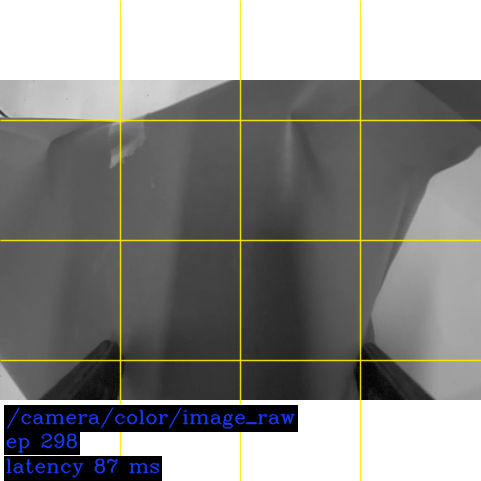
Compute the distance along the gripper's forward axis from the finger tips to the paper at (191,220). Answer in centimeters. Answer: 1.0 cm or so.
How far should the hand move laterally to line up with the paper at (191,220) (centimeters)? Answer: Close to 1.4 cm to the left.
